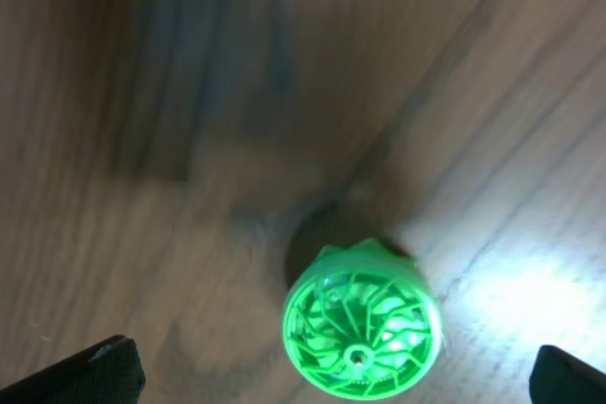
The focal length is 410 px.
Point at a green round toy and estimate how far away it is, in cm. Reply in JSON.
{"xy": [362, 323], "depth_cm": 12.4}
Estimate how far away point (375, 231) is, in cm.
14.3
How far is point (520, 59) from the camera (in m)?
0.123
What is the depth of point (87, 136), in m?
0.143
